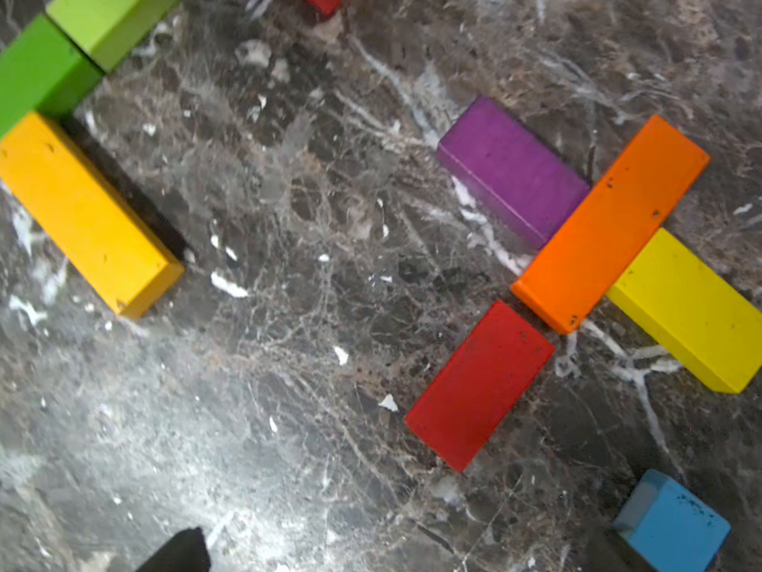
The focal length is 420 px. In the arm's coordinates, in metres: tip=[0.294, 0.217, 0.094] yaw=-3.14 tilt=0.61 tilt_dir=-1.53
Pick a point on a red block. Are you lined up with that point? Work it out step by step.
Red block: at (477, 385)
Spot straight below the gripper: (393, 469)
Gap right in the image ~ 0.033 m
Gap up in the image ~ 0.034 m
Image right, in the arm's axes = (cos(yaw), sin(yaw)) = (cos(-3.14), sin(-3.14)) = (-1.000, -0.002)
Image up, in the arm's axes = (-sin(yaw), cos(yaw)) = (0.002, -1.000)
Move = gap right * image right + gap up * image up = 0.033 * (-1.000, -0.002) + 0.034 * (0.002, -1.000) = (-0.033, -0.034) m
Goal = tip + move = (0.294, 0.217) + (-0.033, -0.034) = (0.261, 0.183) m
Length of the move = sqrt((-0.033)**2 + (-0.034)**2) = 0.047 m
Lined up (within 0.02 m)? 0.047 >= 0.02, so no
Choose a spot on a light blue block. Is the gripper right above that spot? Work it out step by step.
Light blue block: at (670, 528)
Spot straight below the gripper: (393, 469)
Gap right in the image ~ 0.104 m
Gap up in the image ~ -0.015 m
Image right, in the arm's axes = (cos(yaw), sin(yaw)) = (cos(-3.14), sin(-3.14)) = (-1.000, -0.002)
Image up, in the arm's axes = (-sin(yaw), cos(yaw)) = (0.002, -1.000)
Move = gap right * image right + gap up * image up = 0.104 * (-1.000, -0.002) + (-0.015) * (0.002, -1.000) = (-0.104, 0.015) m
Goal = tip + move = (0.294, 0.217) + (-0.104, 0.015) = (0.190, 0.232) m
Length of the move = sqrt((-0.104)**2 + 0.015**2) = 0.105 m
Lined up (within 0.02 m)? 0.105 >= 0.02, so no
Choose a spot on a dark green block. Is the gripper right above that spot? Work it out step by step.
Dark green block: at (23, 78)
Spot straight below the gripper: (393, 469)
Gap right in the image ~ -0.164 m
Gap up in the image ~ 0.155 m
Image right, in the arm's axes = (cos(yaw), sin(yaw)) = (cos(-3.14), sin(-3.14)) = (-1.000, -0.002)
Image up, in the arm's axes = (-sin(yaw), cos(yaw)) = (0.002, -1.000)
Move = gap right * image right + gap up * image up = -0.164 * (-1.000, -0.002) + 0.155 * (0.002, -1.000) = (0.164, -0.155) m
Goal = tip + move = (0.294, 0.217) + (0.164, -0.155) = (0.458, 0.062) m
Length of the move = sqrt(0.164**2 + (-0.155)**2) = 0.226 m
Lined up (within 0.02 m)? 0.226 >= 0.02, so no
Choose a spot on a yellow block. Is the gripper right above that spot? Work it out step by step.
Yellow block: at (695, 307)
Spot straight below the gripper: (393, 469)
Gap right in the image ~ 0.118 m
Gap up in the image ~ 0.063 m
Image right, in the arm's axes = (cos(yaw), sin(yaw)) = (cos(-3.14), sin(-3.14)) = (-1.000, -0.002)
Image up, in the arm's axes = (-sin(yaw), cos(yaw)) = (0.002, -1.000)
Move = gap right * image right + gap up * image up = 0.118 * (-1.000, -0.002) + 0.063 * (0.002, -1.000) = (-0.118, -0.063) m
Goal = tip + move = (0.294, 0.217) + (-0.118, -0.063) = (0.176, 0.154) m
Length of the move = sqrt((-0.118)**2 + (-0.063)**2) = 0.134 m
Lined up (within 0.02 m)? 0.134 >= 0.02, so no
